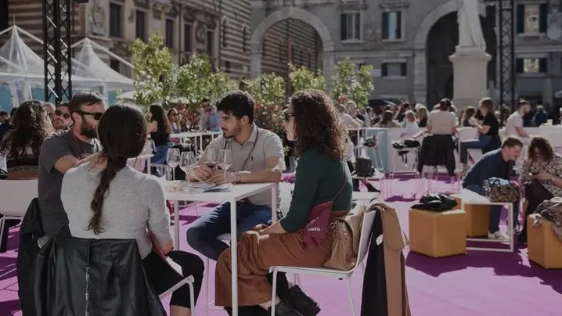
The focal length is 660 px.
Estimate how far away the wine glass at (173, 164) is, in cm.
453.5
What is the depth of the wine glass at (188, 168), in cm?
437.9
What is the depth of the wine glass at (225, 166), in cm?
436.7
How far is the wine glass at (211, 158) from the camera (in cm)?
489.6
